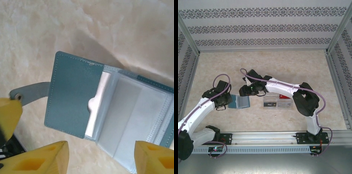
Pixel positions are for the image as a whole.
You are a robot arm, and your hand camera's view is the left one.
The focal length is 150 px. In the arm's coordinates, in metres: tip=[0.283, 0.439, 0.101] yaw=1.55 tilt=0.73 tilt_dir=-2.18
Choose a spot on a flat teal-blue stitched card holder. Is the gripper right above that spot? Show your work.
Flat teal-blue stitched card holder: at (74, 97)
Spot straight below the gripper: (144, 122)
Offset right in the picture ≈ -0.080 m
Offset up in the picture ≈ 0.022 m
Picture right, in the arm's axes = (cos(yaw), sin(yaw)) = (cos(1.55), sin(1.55)) = (0.021, 1.000)
Picture up, in the arm's axes = (-sin(yaw), cos(yaw)) = (-1.000, 0.021)
Move = offset right × picture right + offset up × picture up = -0.080 × (0.021, 1.000) + 0.022 × (-1.000, 0.021) = (-0.024, -0.080) m
New position = tip + move = (0.283, 0.439) + (-0.024, -0.080) = (0.259, 0.359) m
Distance to move = √((-0.024)² + (-0.080)²) = 0.084 m
Lined up (within 0.02 m)? 0.084 ≥ 0.02, so no
